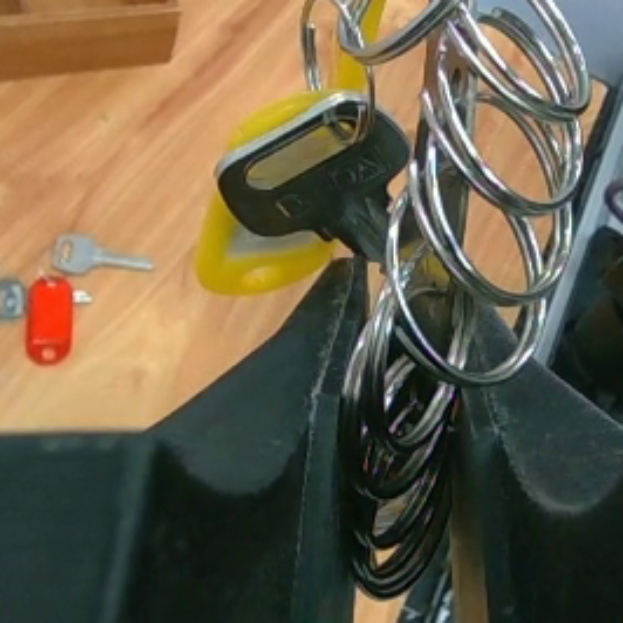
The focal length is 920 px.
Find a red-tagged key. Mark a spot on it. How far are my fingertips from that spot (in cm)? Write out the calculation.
Where the fingertips would meet: at (405, 291), depth ~ 14.9 cm
Red-tagged key: at (50, 310), depth ~ 46.6 cm
Forward = object depth - fingertip depth = 46.6 - 14.9 = 31.7 cm
Right of the fingertips ~ -18.3 cm
Down from the fingertips ~ 5.0 cm
Distance = sqrt(forward**2 + right**2 + down**2) = sqrt(31.7**2 + (-18.3)**2 + 5.0**2) = 36.9 cm
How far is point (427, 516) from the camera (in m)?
0.10
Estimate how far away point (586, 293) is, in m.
0.58
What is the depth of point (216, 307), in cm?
50.5
